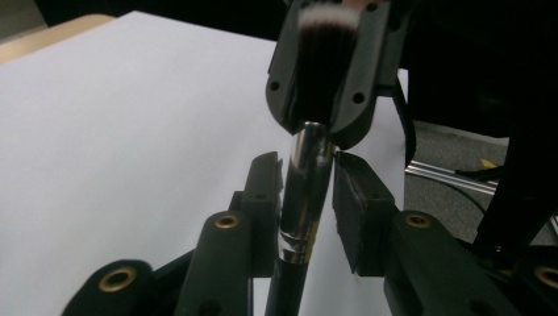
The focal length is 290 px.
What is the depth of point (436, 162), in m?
1.224
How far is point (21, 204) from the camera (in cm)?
21.6
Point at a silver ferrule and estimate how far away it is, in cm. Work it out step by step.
Pixel: (308, 173)
Edge pixels: (284, 189), (324, 196)
Size in pixels = sqrt((324 - 284)**2 + (196 - 189)**2) = 41 px
Actual size ~ 1.2 cm
Distance = focal length * actual size / size in pixels = 290 * 1.2 / 41 = 8.5 cm
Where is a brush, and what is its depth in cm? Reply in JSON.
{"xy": [328, 20], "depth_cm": 8.2}
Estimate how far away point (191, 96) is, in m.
0.342
